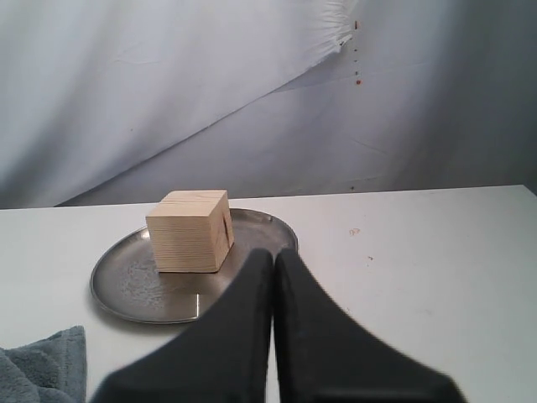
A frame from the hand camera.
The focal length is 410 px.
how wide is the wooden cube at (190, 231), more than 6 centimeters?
Yes
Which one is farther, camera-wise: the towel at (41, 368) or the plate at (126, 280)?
The plate
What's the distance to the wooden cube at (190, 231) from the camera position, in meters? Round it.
0.49 meters
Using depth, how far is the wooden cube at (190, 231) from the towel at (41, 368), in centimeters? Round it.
20 centimeters
